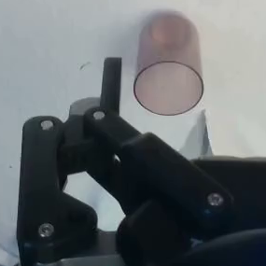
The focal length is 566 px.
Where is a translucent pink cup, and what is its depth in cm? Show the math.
Pixel: (169, 63)
Endpoints: (136, 63), (201, 63)
Apparent size = 201 - 136 = 65 px
True size ≈ 6.7 cm
Distance from the camera = focal length * true size / apparent size = 566 * 6.7 / 65 = 58.3 cm
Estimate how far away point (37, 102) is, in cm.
70.1
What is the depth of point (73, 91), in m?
0.686
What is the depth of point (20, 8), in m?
0.607
